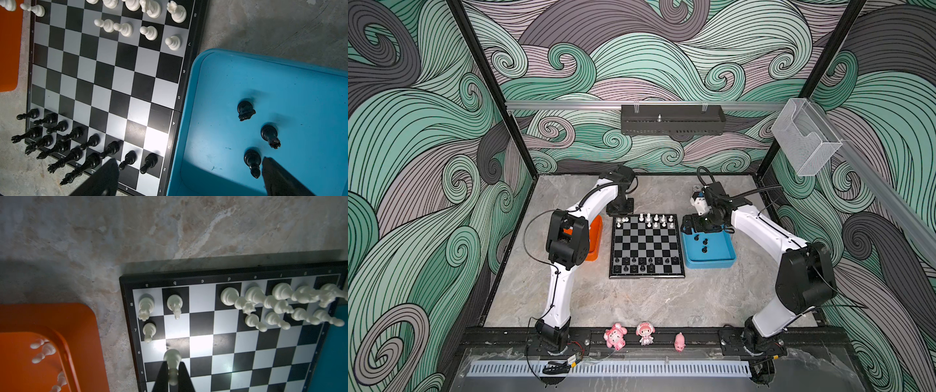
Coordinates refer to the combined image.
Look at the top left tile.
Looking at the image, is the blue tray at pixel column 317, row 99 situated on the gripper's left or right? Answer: right
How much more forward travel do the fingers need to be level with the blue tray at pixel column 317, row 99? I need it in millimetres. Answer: 76
